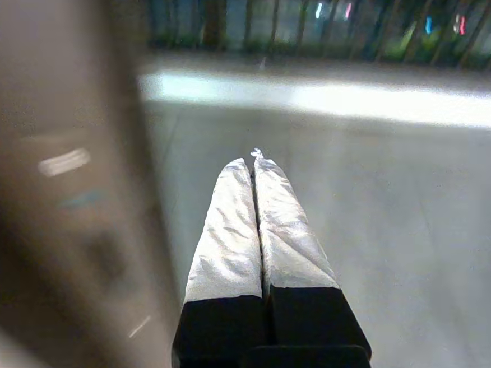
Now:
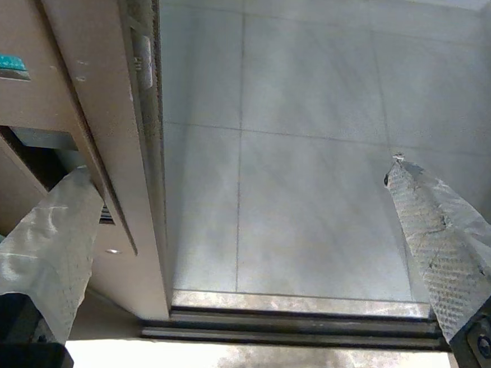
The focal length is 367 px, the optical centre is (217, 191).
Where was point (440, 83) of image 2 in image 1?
[490, 212]
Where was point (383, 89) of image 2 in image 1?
[429, 217]
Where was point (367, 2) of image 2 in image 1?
[403, 139]
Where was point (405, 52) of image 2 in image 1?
[447, 183]
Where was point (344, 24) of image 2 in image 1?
[383, 159]
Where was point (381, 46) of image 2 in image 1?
[422, 178]
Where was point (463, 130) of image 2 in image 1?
out of view
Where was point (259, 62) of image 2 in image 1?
[303, 192]
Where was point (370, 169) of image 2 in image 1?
[424, 299]
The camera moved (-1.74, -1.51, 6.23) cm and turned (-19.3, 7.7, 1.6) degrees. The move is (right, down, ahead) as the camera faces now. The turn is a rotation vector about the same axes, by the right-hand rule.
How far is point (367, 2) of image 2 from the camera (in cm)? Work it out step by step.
Same point in image 1: (403, 139)
Lens distortion: small
Without the rotation = (403, 139) rotated by (19.3, -7.7, -1.6) degrees = (358, 4)
Parallax in x = 358 − 367 = -9 px, too small to triangulate
Depth ≈ 171.2 cm
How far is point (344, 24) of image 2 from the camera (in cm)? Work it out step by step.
Same point in image 1: (383, 159)
Lens distortion: small
Without the rotation = (383, 159) rotated by (19.3, -7.7, -1.6) degrees = (336, 26)
Parallax in x = 336 − 344 = -8 px, too small to triangulate
Depth ≈ 165.7 cm
